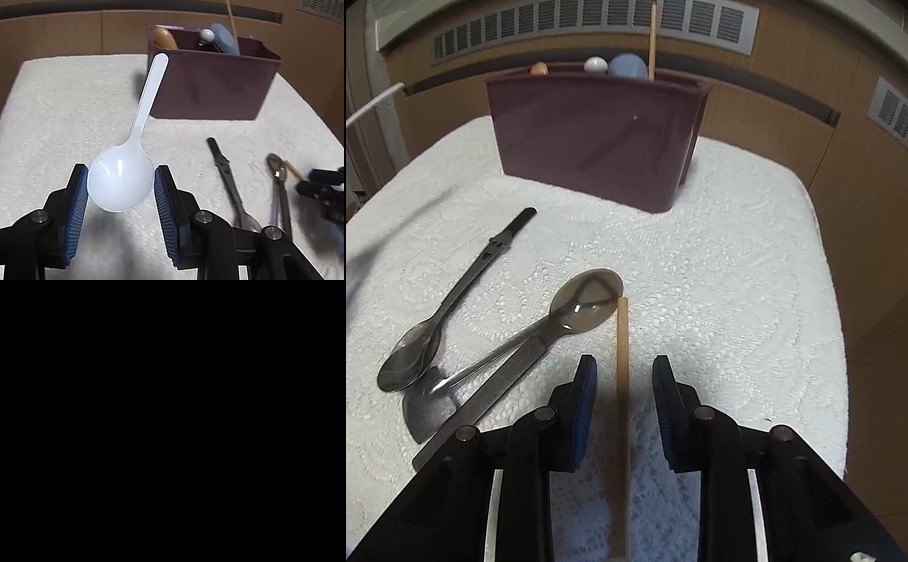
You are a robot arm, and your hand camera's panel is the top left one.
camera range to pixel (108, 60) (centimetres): 43.5
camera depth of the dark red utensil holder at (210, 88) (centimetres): 30.9
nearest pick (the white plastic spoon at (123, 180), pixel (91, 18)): white plastic spoon at (123, 180)
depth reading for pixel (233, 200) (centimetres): 25.5
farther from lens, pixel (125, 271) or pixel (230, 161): pixel (230, 161)
